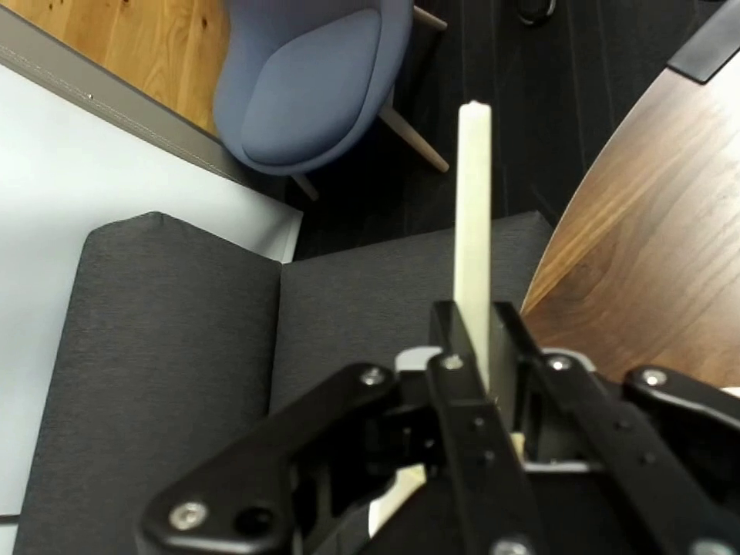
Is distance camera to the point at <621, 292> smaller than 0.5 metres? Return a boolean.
true

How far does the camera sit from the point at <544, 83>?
1.60 metres

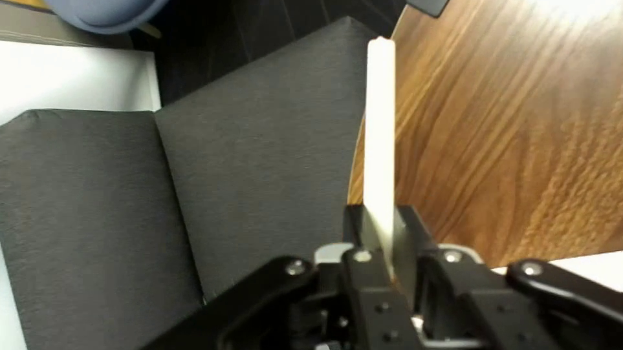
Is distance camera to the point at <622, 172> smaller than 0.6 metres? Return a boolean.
true

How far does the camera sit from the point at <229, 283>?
1.27 metres

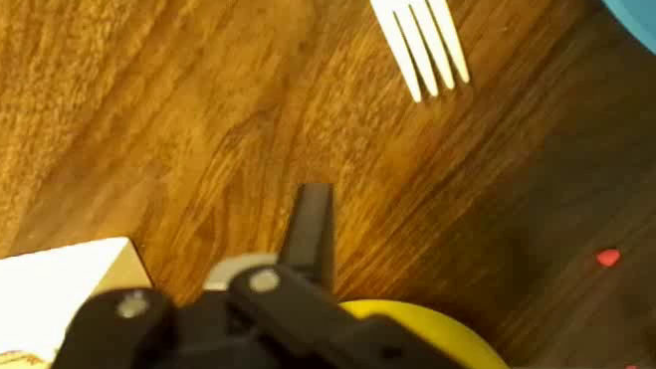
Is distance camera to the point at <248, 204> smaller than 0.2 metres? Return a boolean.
false

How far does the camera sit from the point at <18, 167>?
0.32 metres

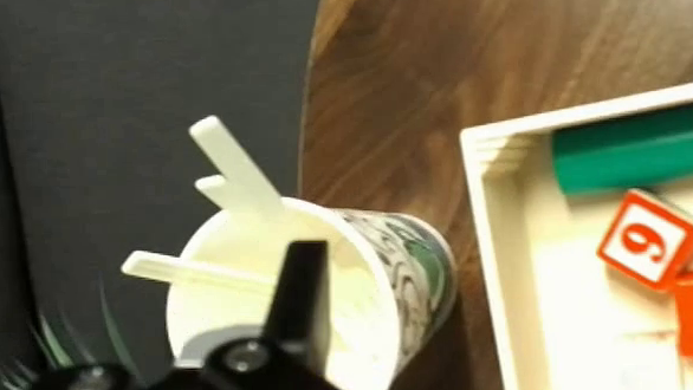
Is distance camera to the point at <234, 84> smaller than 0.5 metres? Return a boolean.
false

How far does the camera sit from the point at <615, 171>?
0.34 metres

